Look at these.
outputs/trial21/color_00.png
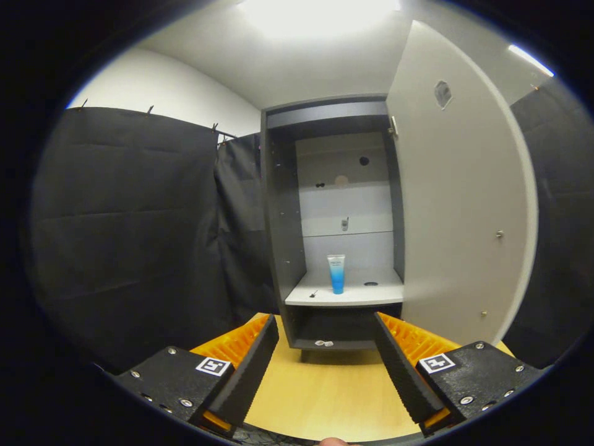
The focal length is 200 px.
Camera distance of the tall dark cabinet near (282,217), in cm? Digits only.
59.0
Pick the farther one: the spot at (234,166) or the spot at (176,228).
spot at (234,166)
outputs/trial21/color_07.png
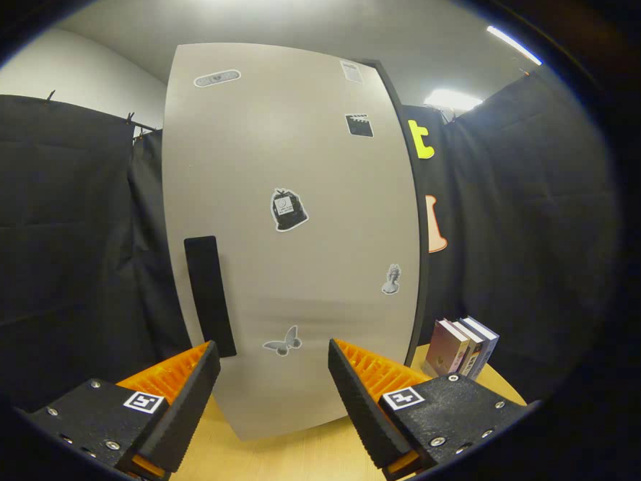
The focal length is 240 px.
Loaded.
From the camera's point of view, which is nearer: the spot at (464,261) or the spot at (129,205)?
spot at (129,205)
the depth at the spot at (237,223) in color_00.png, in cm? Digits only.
113.0
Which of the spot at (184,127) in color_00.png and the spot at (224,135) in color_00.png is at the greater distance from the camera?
spot at (224,135) in color_00.png
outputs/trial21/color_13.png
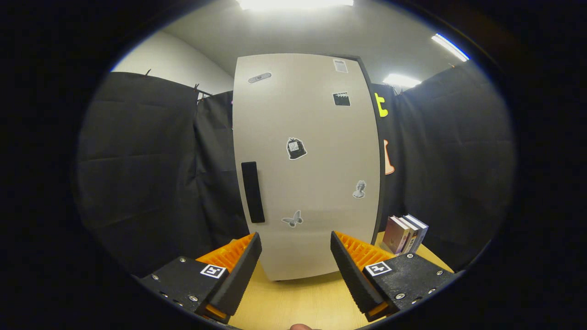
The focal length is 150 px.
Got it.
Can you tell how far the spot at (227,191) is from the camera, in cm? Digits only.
88.5
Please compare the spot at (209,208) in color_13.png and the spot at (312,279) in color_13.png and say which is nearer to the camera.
spot at (312,279) in color_13.png
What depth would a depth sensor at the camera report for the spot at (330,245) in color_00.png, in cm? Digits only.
73.6
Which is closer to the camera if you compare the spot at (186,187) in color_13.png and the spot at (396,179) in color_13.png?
spot at (186,187) in color_13.png
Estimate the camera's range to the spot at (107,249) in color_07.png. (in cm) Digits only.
66.4
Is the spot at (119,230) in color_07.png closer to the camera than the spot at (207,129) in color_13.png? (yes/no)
yes
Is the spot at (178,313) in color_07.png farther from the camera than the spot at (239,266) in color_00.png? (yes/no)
no
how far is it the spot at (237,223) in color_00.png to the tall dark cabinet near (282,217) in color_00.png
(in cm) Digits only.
61.7
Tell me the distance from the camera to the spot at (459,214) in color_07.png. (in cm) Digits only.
104.0
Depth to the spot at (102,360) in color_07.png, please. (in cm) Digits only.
49.6
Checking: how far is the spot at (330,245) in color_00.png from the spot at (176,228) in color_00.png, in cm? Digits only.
80.2
